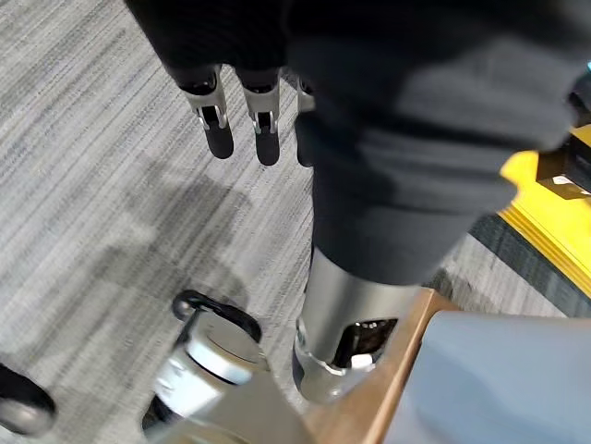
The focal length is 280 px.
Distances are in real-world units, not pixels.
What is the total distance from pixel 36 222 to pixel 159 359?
32.4 centimetres

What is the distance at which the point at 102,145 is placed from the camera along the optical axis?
532 millimetres

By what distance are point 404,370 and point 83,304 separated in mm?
572

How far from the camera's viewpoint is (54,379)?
0.468 metres

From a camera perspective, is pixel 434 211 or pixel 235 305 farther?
pixel 235 305

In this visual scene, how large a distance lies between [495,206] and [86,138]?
2.192 ft

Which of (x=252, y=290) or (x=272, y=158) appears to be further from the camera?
(x=252, y=290)

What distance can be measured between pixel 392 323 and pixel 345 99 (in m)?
0.074

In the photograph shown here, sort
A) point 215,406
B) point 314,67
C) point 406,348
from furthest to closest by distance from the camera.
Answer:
1. point 406,348
2. point 215,406
3. point 314,67

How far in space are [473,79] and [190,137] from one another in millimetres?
608

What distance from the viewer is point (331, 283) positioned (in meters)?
0.091

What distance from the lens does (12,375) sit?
451mm

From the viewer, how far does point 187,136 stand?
22.58 inches

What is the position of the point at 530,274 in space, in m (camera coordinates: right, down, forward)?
(0.666, 0.130, 0.819)

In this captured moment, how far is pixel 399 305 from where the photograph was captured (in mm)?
90

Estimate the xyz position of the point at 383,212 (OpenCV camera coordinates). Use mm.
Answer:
(20, -4, 69)

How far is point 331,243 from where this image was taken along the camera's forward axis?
0.083m

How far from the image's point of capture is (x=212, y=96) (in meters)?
0.142

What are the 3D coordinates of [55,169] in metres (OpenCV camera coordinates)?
(-0.450, -0.109, 0.507)

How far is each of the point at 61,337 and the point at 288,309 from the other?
0.400 meters

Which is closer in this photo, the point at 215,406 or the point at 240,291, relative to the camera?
the point at 215,406

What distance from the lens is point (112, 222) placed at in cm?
51.8

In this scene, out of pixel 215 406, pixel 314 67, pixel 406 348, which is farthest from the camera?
pixel 406 348
